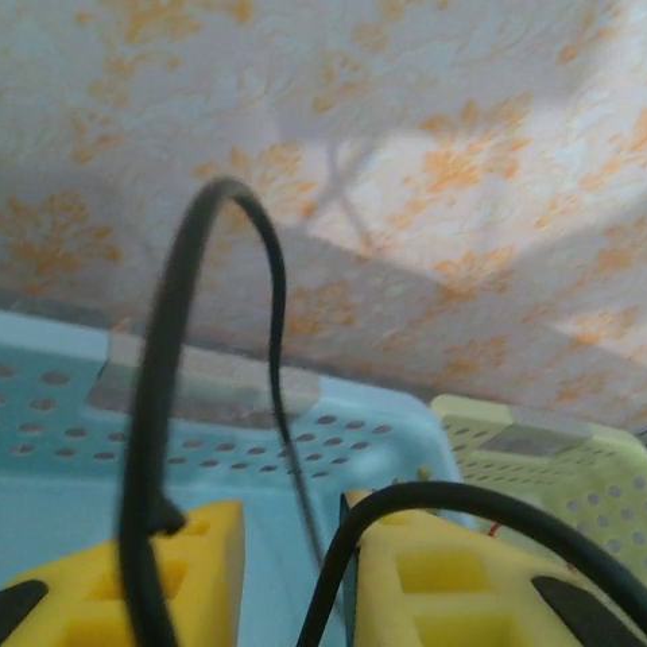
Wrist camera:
Toward the matte wallpaper at (489, 178), the yellow basket at (588, 472) must move in the image in this vertical direction: up.
The side of the image the yellow basket at (588, 472) must move toward to reach the matte wallpaper at (489, 178) is the left.
the depth move for the yellow basket at (588, 472) to reach the matte wallpaper at (489, 178), relative to the camera, is closer
